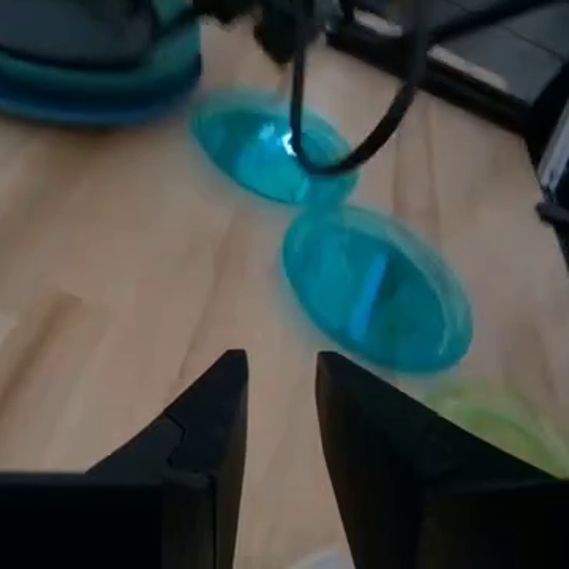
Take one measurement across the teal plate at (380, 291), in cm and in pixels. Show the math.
Physical span ≈ 15.9 cm
Opposite edges: (297, 219), (457, 359)
Apparent span = √((457 − 297)² + (359 − 219)²) = 213 px
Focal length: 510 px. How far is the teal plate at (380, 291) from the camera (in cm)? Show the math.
Distance from the camera = focal length × physical span ÷ apparent span = 510 × 15.9 ÷ 213 = 38.1 cm
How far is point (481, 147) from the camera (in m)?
0.619
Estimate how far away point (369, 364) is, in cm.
34.8
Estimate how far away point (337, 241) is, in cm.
41.0
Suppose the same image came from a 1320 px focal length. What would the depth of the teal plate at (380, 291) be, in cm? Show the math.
Distance from the camera = focal length × physical span ÷ apparent span = 1320 × 15.9 ÷ 213 = 98.5 cm
